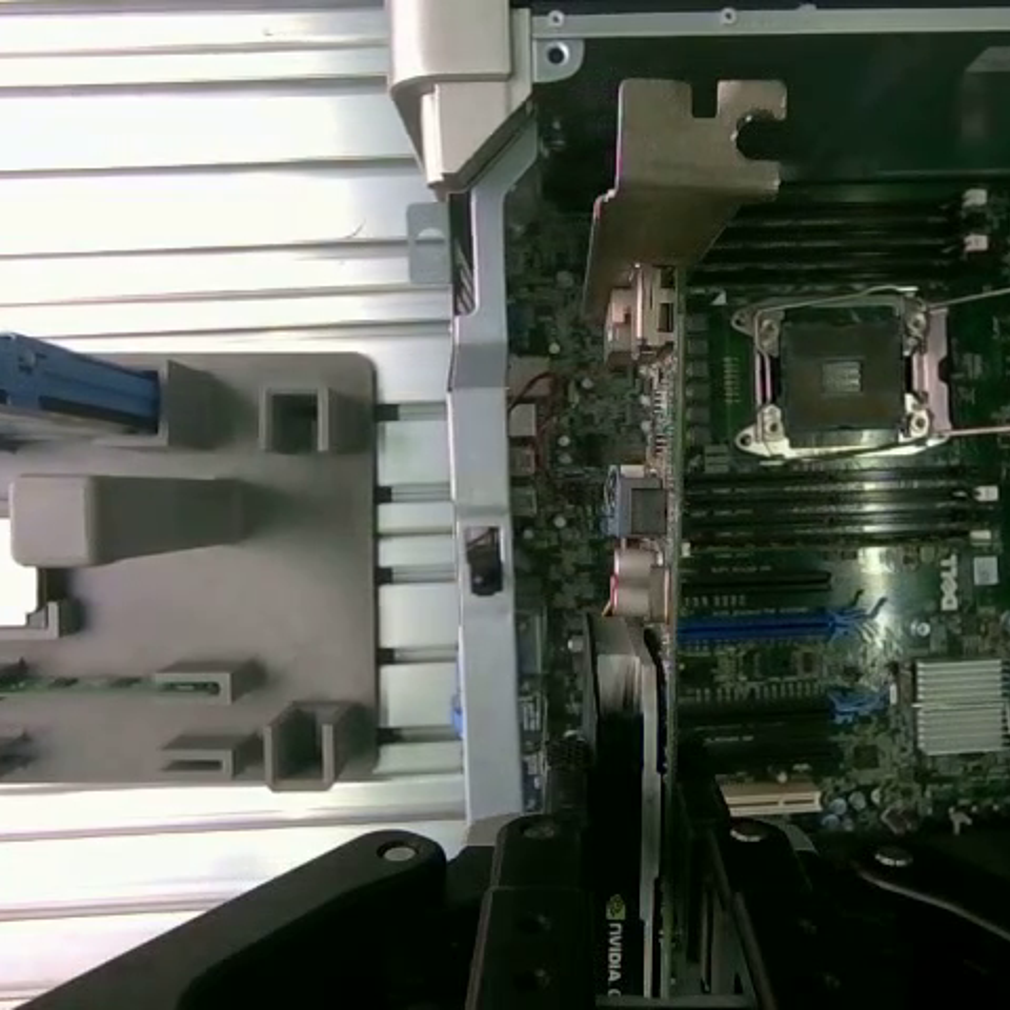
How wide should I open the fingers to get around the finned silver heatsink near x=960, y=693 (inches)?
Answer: 1.7 inches
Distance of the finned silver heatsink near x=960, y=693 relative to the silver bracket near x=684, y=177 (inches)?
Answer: 13.8 inches
